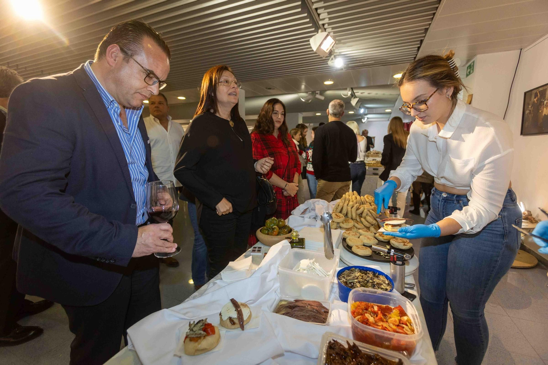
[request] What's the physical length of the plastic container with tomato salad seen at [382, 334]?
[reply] Roughly 20.5 cm at its longest.
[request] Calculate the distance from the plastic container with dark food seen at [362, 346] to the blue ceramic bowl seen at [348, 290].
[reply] About 21.7 cm, straight-line.
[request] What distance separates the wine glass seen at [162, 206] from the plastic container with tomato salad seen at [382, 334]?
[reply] Around 64.9 cm.
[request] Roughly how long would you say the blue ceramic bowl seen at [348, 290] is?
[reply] 15.5 cm end to end.
